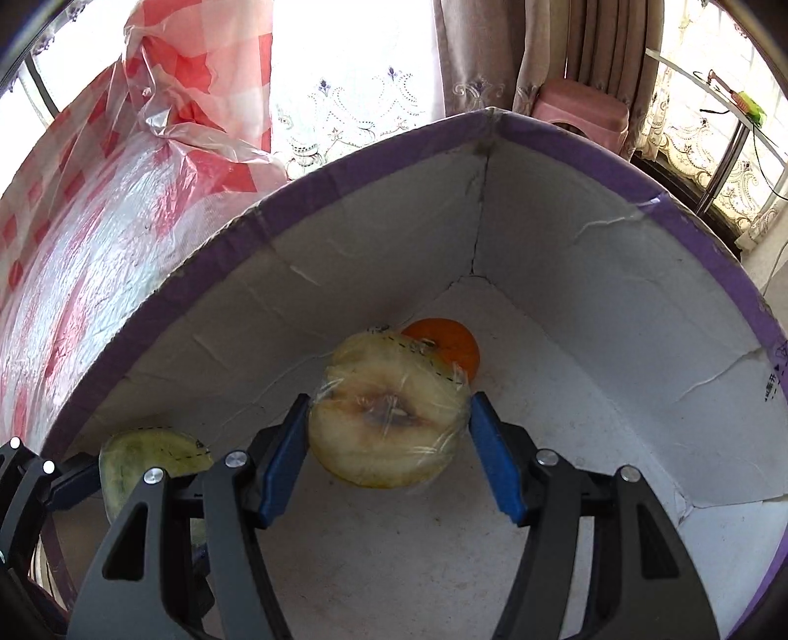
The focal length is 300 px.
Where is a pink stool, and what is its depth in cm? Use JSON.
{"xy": [581, 109], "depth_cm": 54.1}
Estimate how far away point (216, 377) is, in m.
0.117
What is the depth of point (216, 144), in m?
0.128
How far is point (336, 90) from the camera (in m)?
0.685
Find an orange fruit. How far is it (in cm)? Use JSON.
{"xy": [451, 345], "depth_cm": 14.0}
